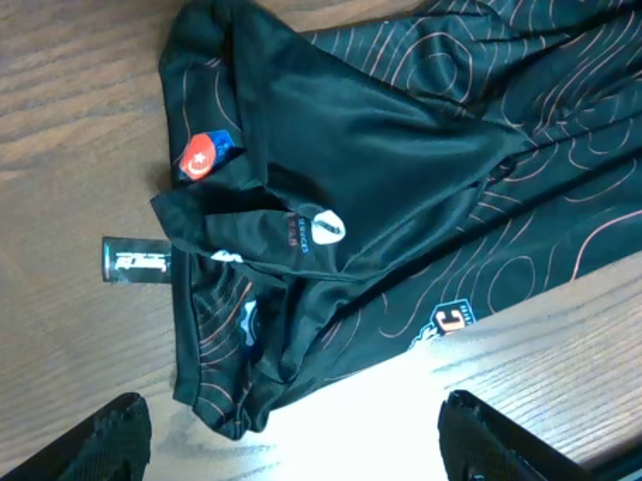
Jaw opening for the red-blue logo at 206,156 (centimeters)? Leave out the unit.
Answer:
2.6
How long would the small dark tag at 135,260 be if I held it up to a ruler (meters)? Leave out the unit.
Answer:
0.046
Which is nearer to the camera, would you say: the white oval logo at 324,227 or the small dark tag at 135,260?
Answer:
white oval logo
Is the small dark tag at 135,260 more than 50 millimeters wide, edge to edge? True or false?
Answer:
false
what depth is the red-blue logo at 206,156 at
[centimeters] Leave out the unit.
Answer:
28.8
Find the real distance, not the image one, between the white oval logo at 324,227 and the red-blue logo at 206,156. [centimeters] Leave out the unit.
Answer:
8.8
